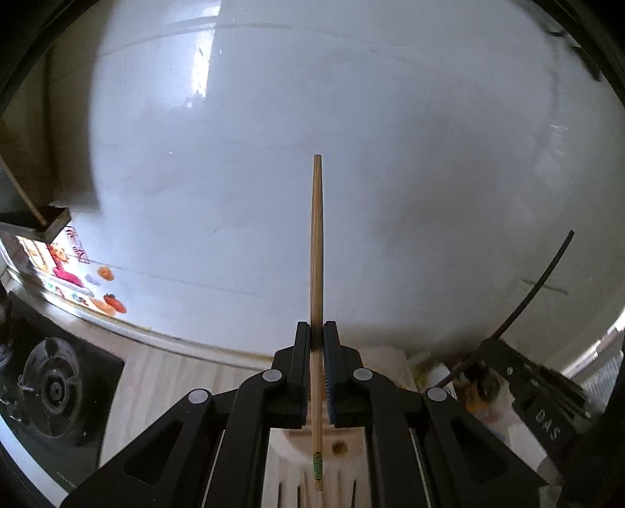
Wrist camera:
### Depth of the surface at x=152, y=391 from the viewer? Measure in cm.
31.8

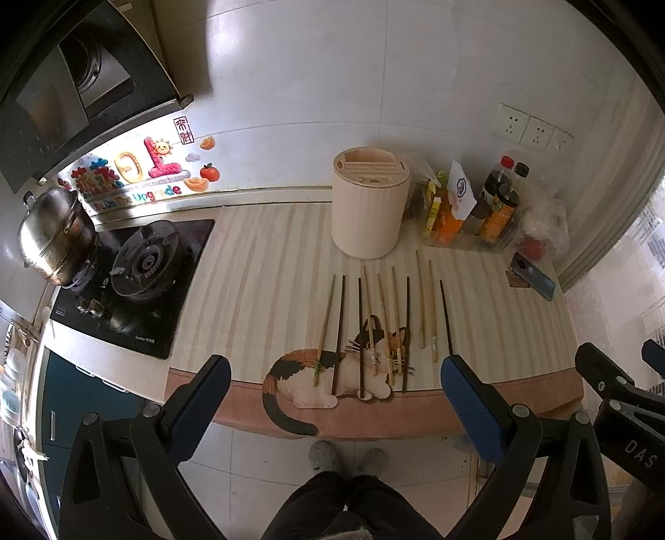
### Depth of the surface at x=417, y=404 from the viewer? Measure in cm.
35.6

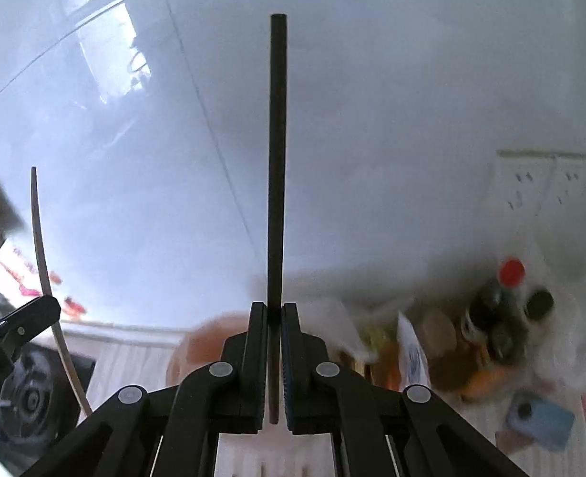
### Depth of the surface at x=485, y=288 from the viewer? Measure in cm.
33.1

